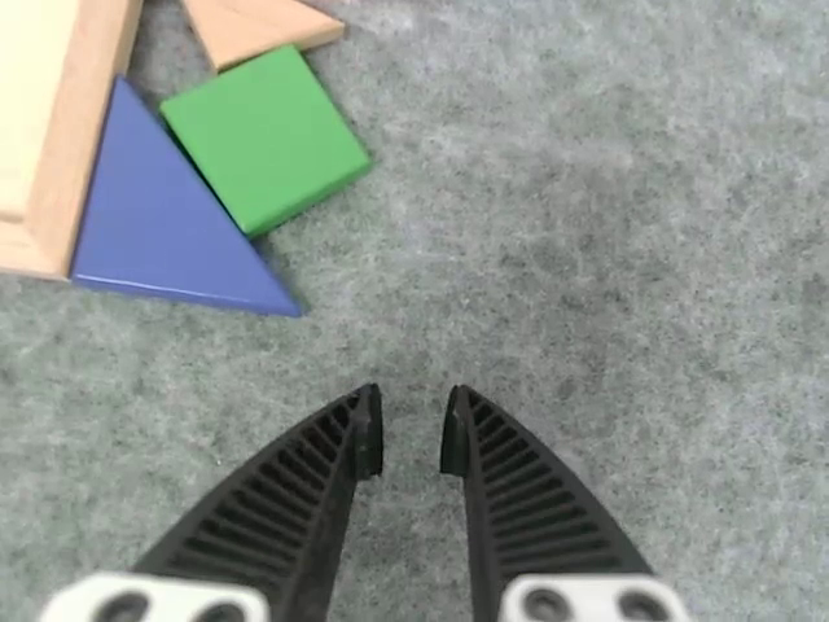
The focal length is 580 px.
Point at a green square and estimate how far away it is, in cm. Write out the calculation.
Location: (267, 138)
Endpoints: (226, 70), (309, 206)
Size in the image = √((309 - 226)² + (206 - 70)²) = 159 px
True size ≈ 3.7 cm
Distance from the camera = focal length × true size / size in the image = 580 × 3.7 / 159 = 13.5 cm
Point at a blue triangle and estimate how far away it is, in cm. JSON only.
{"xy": [163, 219], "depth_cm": 12.8}
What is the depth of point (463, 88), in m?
0.160
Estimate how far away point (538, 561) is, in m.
0.080
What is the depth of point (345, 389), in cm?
14.4
